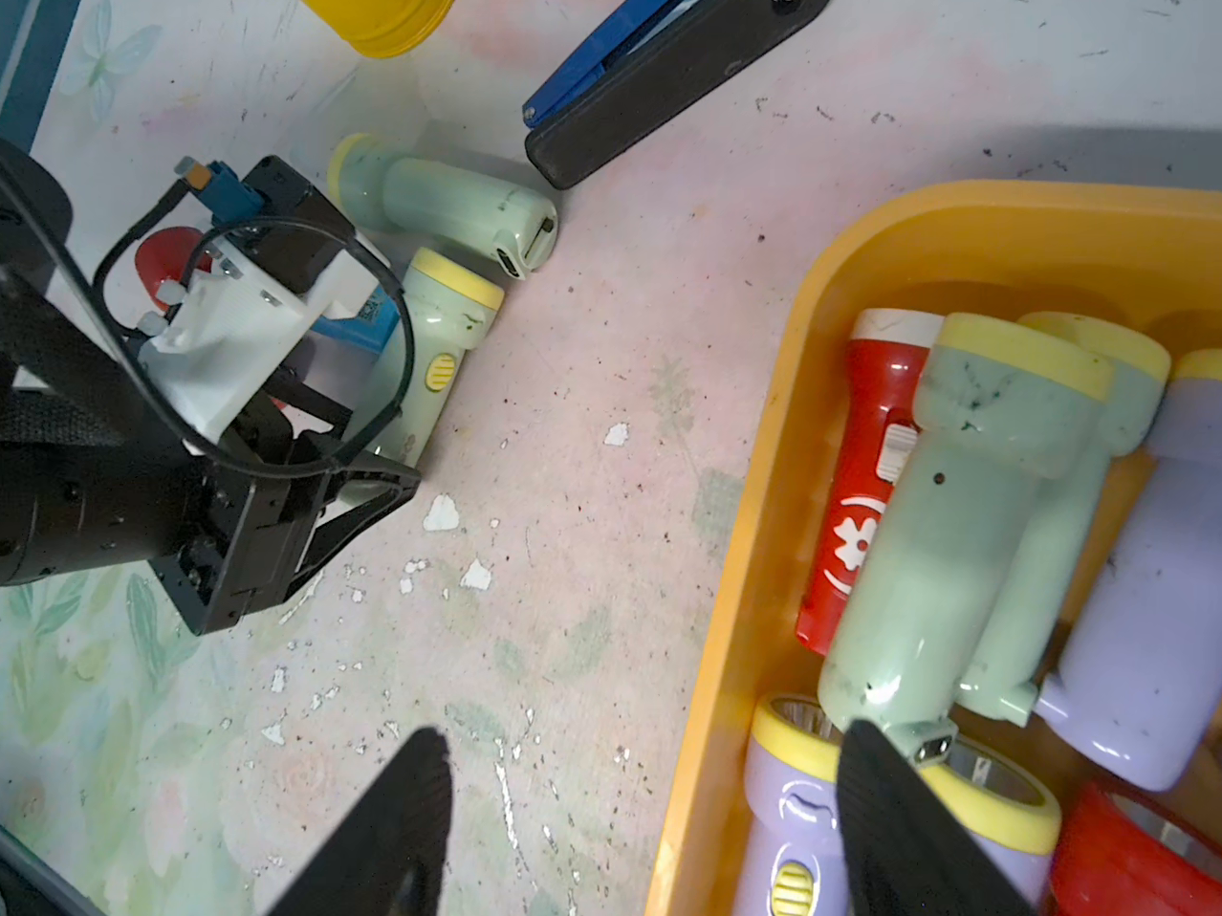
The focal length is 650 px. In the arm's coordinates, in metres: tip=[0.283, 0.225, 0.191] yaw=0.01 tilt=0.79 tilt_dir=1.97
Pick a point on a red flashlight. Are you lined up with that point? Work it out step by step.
Red flashlight: at (1143, 877)
Where the gripper would land, going straight down: (770, 639)
Offset right in the image: about 0.096 m
Offset up in the image: about -0.052 m
Image right, in the arm's axes = (cos(yaw), sin(yaw)) = (cos(0.01), sin(0.01)) = (1.000, 0.010)
Image up, in the arm's axes = (-sin(yaw), cos(yaw)) = (-0.010, 1.000)
Move = offset right * image right + offset up * image up = 0.096 * (1.000, 0.010) + (-0.052) * (-0.010, 1.000) = (0.097, -0.051) m
Target = tip + move = (0.283, 0.225) + (0.097, -0.051) = (0.380, 0.174) m
Length of the move = sqrt(0.097^2 + (-0.051)^2) = 0.110 m
Lined up (within 0.02 m)? 0.110 >= 0.02, so no
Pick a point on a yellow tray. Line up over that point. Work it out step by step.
Yellow tray: at (1123, 248)
Where the gripper would land, going straight down: (770, 639)
Offset right in the image: about 0.114 m
Offset up in the image: about 0.111 m
Image right, in the arm's axes = (cos(yaw), sin(yaw)) = (cos(0.01), sin(0.01)) = (1.000, 0.010)
Image up, in the arm's axes = (-sin(yaw), cos(yaw)) = (-0.010, 1.000)
Move = offset right * image right + offset up * image up = 0.114 * (1.000, 0.010) + 0.111 * (-0.010, 1.000) = (0.113, 0.112) m
Target = tip + move = (0.283, 0.225) + (0.113, 0.112) = (0.396, 0.337) m
Length of the move = sqrt(0.113^2 + 0.112^2) = 0.159 m
Lined up already (within 0.02 m)? 0.159 >= 0.02, so no
